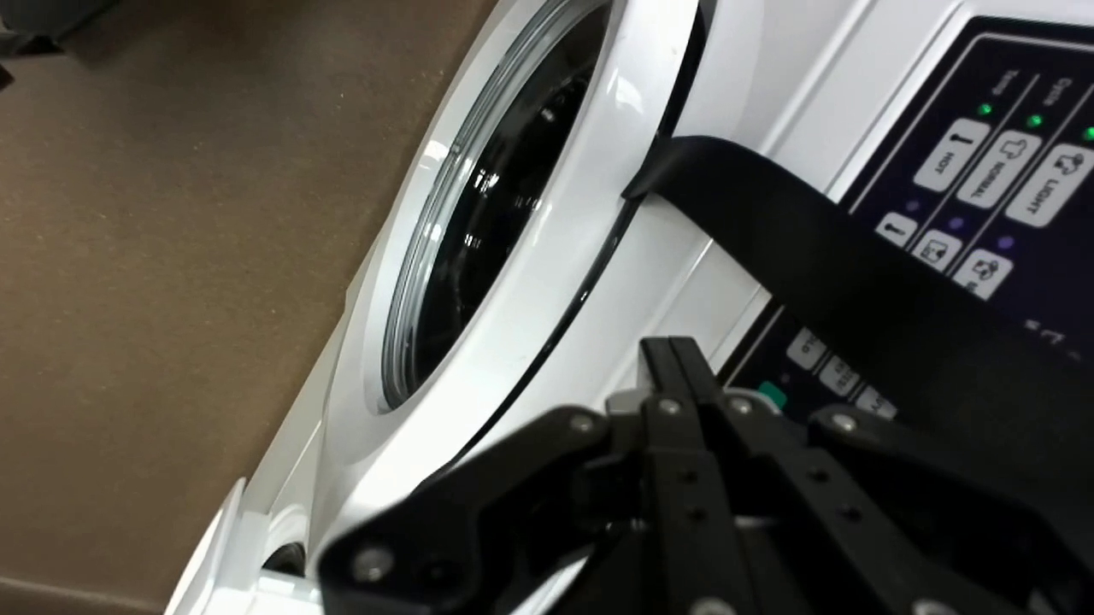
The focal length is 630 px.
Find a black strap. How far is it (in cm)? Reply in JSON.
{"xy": [978, 383], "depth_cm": 16.2}
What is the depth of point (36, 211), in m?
0.93
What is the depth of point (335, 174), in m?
1.02
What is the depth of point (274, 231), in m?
1.02
